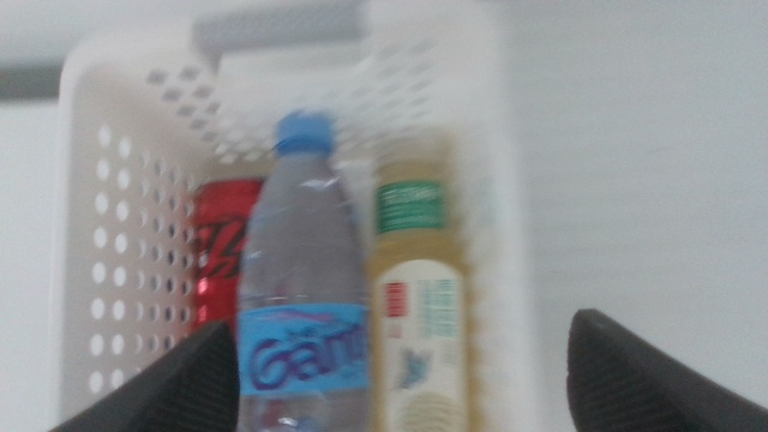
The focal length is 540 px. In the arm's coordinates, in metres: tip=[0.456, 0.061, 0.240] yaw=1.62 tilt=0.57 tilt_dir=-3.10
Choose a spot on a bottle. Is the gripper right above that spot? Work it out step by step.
Bottle: pixel (303, 294)
Spot straight below the gripper: (396, 342)
Gap right in the image ≈ -0.042 m
Gap up in the image ≈ 0.023 m
Image right, in the arm's axes = (cos(yaw), sin(yaw)) = (cos(1.62), sin(1.62)) = (-0.049, 0.999)
Image up, in the arm's axes = (-sin(yaw), cos(yaw)) = (-0.999, -0.049)
Move = gap right × image right + gap up × image up = -0.042 × (-0.049, 0.999) + 0.023 × (-0.999, -0.049) = (-0.021, -0.043) m
Goal = tip + move = (0.456, 0.061) + (-0.021, -0.043) = (0.435, 0.018) m
Length of the move = √((-0.021)² + (-0.043)²) = 0.048 m
Lined up (within 0.02 m)? 0.048 ≥ 0.02, so no
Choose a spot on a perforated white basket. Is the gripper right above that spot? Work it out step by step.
Perforated white basket: pixel (177, 100)
Spot straight below the gripper: (396, 342)
Gap right in the image ≈ -0.105 m
Gap up in the image ≈ 0.121 m
Image right, in the arm's axes = (cos(yaw), sin(yaw)) = (cos(1.62), sin(1.62)) = (-0.049, 0.999)
Image up, in the arm's axes = (-sin(yaw), cos(yaw)) = (-0.999, -0.049)
Move = gap right × image right + gap up × image up = -0.105 × (-0.049, 0.999) + 0.121 × (-0.999, -0.049) = (-0.116, -0.111) m
Goal = tip + move = (0.456, 0.061) + (-0.116, -0.111) = (0.340, -0.050) m
Length of the move = √((-0.116)² + (-0.111)²) = 0.161 m
Lined up (within 0.02 m)? 0.161 ≥ 0.02, so no
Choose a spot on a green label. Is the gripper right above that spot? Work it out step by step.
Green label: pixel (409, 199)
Spot straight below the gripper: (396, 342)
Gap right in the image ≈ 0.009 m
Gap up in the image ≈ 0.072 m
Image right, in the arm's axes = (cos(yaw), sin(yaw)) = (cos(1.62), sin(1.62)) = (-0.049, 0.999)
Image up, in the arm's axes = (-sin(yaw), cos(yaw)) = (-0.999, -0.049)
Move = gap right × image right + gap up × image up = 0.009 × (-0.049, 0.999) + 0.072 × (-0.999, -0.049) = (-0.072, 0.005) m
Goal = tip + move = (0.456, 0.061) + (-0.072, 0.005) = (0.384, 0.066) m
Length of the move = √((-0.072)² + 0.005²) = 0.072 m
Lined up (within 0.02 m)? 0.072 ≥ 0.02, so no
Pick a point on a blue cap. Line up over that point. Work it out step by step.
Blue cap: pixel (305, 131)
Spot straight below the gripper: (396, 342)
Gap right in the image ≈ -0.042 m
Gap up in the image ≈ 0.104 m
Image right, in the arm's axes = (cos(yaw), sin(yaw)) = (cos(1.62), sin(1.62)) = (-0.049, 0.999)
Image up, in the arm's axes = (-sin(yaw), cos(yaw)) = (-0.999, -0.049)
Move = gap right × image right + gap up × image up = -0.042 × (-0.049, 0.999) + 0.104 × (-0.999, -0.049) = (-0.102, -0.047) m
Goal = tip + move = (0.456, 0.061) + (-0.102, -0.047) = (0.354, 0.014) m
Length of the move = √((-0.102)² + (-0.047)²) = 0.112 m
Lined up already (within 0.02 m)? 0.112 ≥ 0.02, so no
